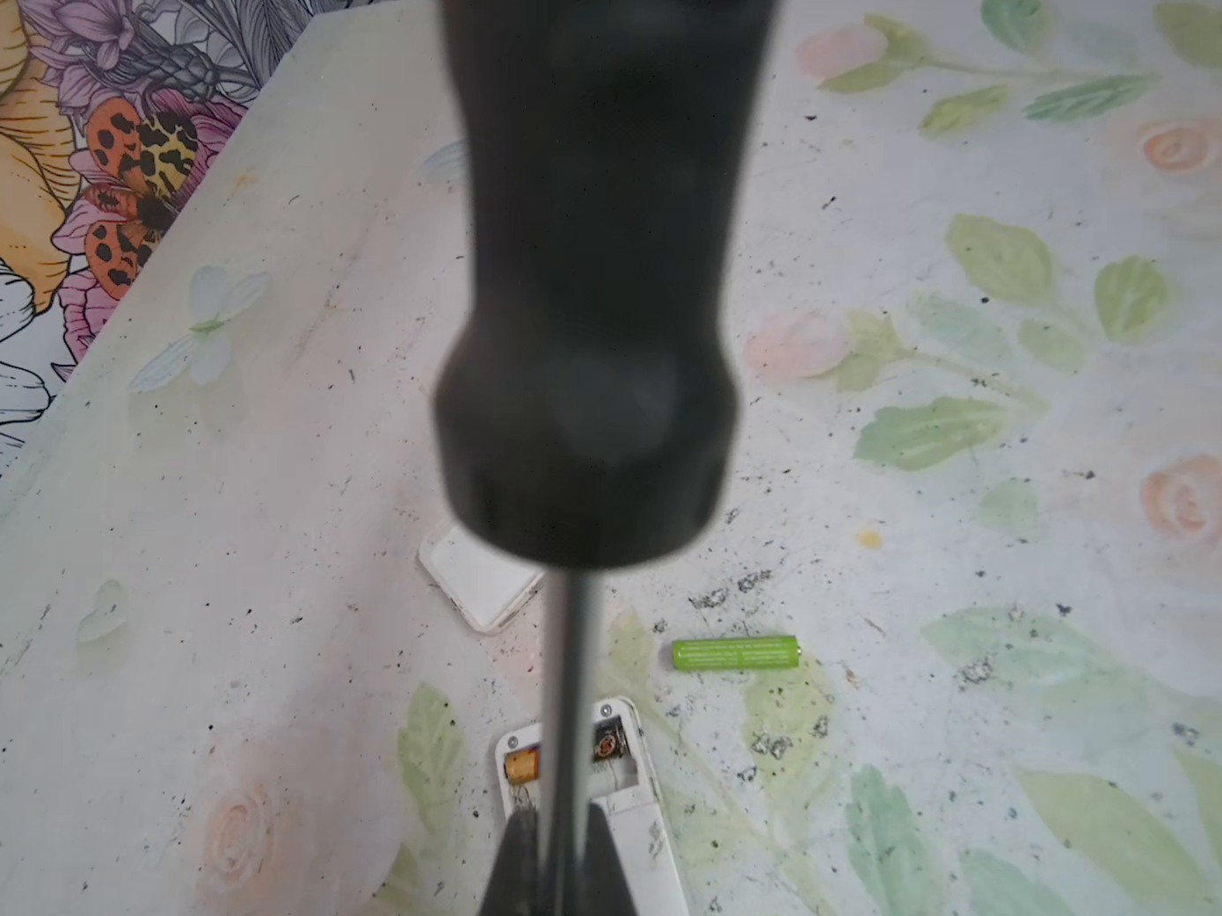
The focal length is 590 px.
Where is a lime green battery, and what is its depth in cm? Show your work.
Location: (732, 653)
Opposite edges: (672, 657), (799, 651)
Size in the image = √((799 − 672)² + (657 − 651)²) = 127 px
Actual size ≈ 4.3 cm
Distance from the camera = focal length × actual size / size in the image = 590 × 4.3 / 127 = 20.0 cm
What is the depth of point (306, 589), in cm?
28.7
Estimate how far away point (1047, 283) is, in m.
0.233
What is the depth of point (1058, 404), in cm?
21.4
